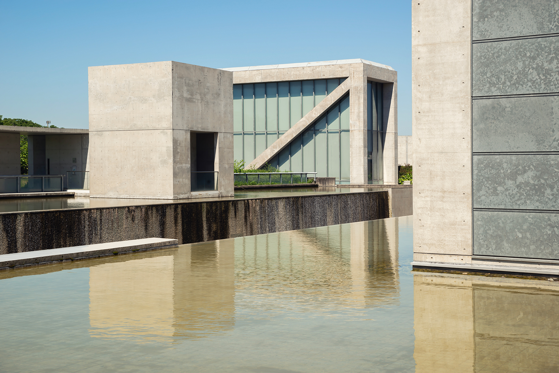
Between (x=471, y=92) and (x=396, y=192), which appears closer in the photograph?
(x=471, y=92)

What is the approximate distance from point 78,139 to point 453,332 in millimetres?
25260

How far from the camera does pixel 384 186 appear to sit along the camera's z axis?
34.4 metres

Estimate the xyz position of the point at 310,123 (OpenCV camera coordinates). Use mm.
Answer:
(2088, -4196, 39656)

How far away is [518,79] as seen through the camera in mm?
8984

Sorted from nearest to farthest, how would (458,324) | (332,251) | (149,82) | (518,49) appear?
(458,324) → (518,49) → (332,251) → (149,82)

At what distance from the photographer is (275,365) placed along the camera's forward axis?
480cm

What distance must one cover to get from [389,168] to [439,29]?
106ft

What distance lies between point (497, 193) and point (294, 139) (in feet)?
104

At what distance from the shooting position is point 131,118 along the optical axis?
22.0 meters

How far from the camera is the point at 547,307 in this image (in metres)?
6.83

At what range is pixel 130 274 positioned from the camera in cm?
891

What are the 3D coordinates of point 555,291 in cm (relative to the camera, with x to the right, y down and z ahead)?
(359, 137, 779)

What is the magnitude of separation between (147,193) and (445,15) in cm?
1463

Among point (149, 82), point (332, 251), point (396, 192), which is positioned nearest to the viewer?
point (332, 251)

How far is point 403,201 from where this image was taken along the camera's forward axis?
92.6 feet

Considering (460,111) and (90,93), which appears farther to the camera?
(90,93)

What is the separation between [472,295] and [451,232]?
209 centimetres

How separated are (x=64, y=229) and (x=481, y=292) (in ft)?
32.2

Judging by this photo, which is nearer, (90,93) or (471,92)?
(471,92)

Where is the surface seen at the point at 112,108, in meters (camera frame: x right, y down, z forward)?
(-6.24, -2.93, 22.41)

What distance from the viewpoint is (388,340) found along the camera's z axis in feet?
17.9

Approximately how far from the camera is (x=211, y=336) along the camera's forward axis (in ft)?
18.5
